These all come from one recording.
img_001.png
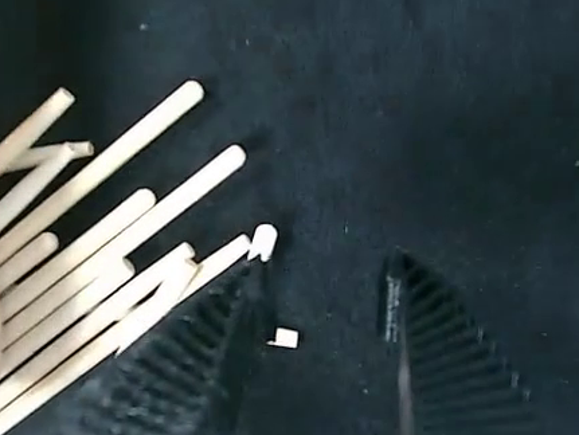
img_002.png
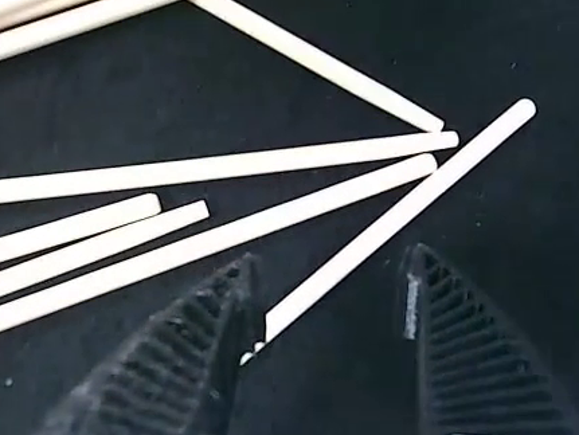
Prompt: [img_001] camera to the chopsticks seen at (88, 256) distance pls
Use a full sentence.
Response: The camera sees the chopsticks seen at (88, 256) at a depth of 0.172 metres.

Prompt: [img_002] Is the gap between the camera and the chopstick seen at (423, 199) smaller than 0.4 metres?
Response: Yes.

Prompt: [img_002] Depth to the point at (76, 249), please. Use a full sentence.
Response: The picture puts the point at (76, 249) at a depth of 0.155 metres.

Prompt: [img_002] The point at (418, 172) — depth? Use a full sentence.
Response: The point at (418, 172) lies at roughly 0.163 metres from the camera.

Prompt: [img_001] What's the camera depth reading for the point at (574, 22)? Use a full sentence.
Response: In camera coordinates, the point at (574, 22) has a depth of 0.152 metres.

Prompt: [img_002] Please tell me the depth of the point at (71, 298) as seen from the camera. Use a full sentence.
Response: The camera is separated from the point at (71, 298) by 0.154 metres.

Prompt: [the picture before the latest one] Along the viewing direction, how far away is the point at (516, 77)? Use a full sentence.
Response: Seen from the camera, the point at (516, 77) lies at a depth of 0.156 metres.

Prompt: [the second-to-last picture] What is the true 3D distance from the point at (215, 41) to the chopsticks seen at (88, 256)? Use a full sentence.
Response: Taking depth into account, the point at (215, 41) and the chopsticks seen at (88, 256) are 0.069 metres apart.

